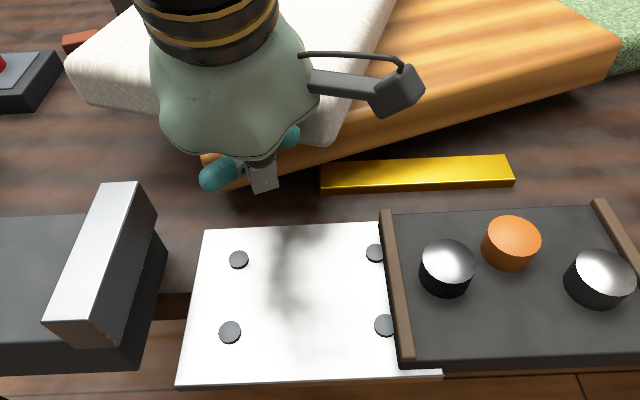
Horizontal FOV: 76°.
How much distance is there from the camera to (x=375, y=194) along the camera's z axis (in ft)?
1.26

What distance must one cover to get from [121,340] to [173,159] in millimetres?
212

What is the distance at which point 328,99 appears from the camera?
0.941 ft

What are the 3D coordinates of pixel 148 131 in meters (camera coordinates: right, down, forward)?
(-0.193, -0.077, 0.461)

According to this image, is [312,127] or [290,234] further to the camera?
[290,234]

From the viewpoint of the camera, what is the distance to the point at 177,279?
33.6 cm

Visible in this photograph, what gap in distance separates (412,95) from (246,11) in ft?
0.29

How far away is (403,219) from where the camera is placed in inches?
13.04

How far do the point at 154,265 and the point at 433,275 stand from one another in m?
0.21

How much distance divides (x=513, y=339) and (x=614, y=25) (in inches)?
15.93

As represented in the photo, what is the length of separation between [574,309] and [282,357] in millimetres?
200

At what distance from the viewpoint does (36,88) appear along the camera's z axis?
49.9cm

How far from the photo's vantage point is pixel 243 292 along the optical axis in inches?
12.28

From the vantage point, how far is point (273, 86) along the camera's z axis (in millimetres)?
197

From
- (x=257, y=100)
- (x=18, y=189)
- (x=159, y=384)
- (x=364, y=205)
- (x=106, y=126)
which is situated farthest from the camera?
(x=159, y=384)

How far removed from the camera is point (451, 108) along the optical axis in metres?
0.38

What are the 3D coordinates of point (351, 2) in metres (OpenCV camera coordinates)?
(0.029, -0.179, 0.370)

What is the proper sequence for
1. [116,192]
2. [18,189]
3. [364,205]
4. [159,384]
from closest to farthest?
1. [116,192]
2. [364,205]
3. [18,189]
4. [159,384]

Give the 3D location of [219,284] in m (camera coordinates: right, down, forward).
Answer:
(-0.078, 0.066, 0.317)

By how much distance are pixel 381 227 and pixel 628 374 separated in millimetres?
1055

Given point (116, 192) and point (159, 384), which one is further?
point (159, 384)

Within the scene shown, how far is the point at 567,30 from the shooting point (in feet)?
1.35
